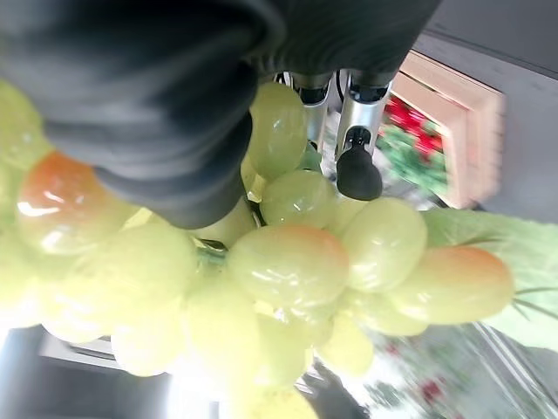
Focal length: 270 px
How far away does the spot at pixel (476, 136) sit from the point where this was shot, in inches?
Around 25.3 inches.
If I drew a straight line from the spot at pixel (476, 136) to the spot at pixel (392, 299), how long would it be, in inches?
Around 29.1 inches.
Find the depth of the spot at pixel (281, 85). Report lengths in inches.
Around 4.5 inches.
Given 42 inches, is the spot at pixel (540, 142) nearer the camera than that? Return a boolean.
True
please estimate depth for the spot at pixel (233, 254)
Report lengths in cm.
Around 8.7 centimetres.
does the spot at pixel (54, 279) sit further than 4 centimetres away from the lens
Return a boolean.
True
